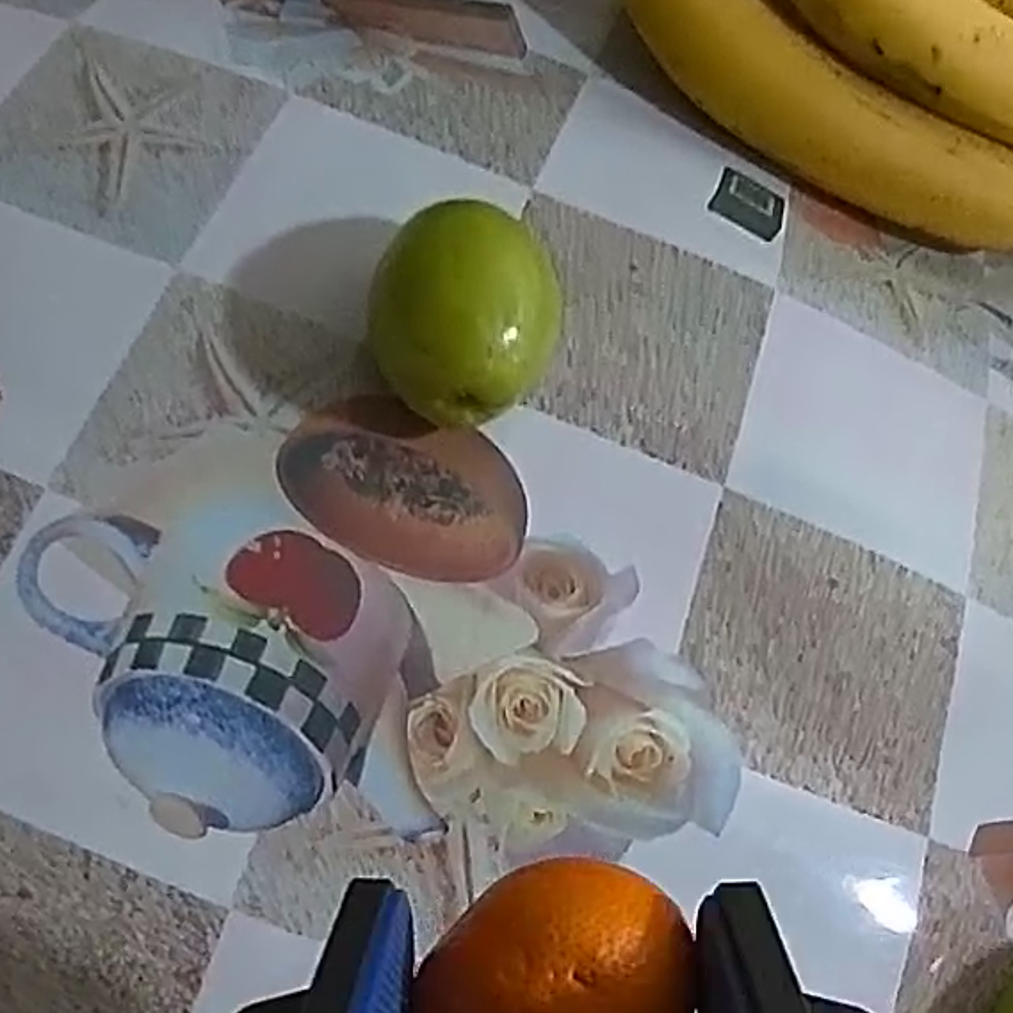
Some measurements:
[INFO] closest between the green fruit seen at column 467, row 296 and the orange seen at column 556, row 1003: the orange
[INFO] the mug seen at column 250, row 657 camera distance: 20 cm
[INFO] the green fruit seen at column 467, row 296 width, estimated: 4 cm
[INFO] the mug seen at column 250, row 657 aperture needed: 6 cm
